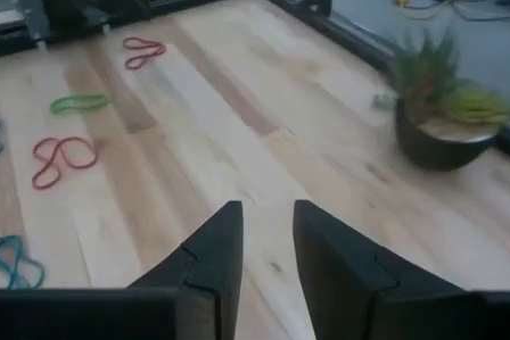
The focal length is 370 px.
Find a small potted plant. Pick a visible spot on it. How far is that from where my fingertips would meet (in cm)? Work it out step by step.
Where the fingertips would meet: pixel (270, 214), depth ≈ 10.9 cm
Small potted plant: pixel (453, 114), depth ≈ 35.2 cm
Forward = object depth − fingertip depth = 35.2 − 10.9 = 24.3 cm
Right of the fingertips ≈ 20.0 cm
Down from the fingertips ≈ -5.4 cm
Straight-line distance = √(forward² + right² + down²) = √(24.3² + 20.0² + (-5.4)²) = 31.9 cm
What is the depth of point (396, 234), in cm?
34.4
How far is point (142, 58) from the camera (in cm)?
57.6
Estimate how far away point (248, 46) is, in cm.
59.6
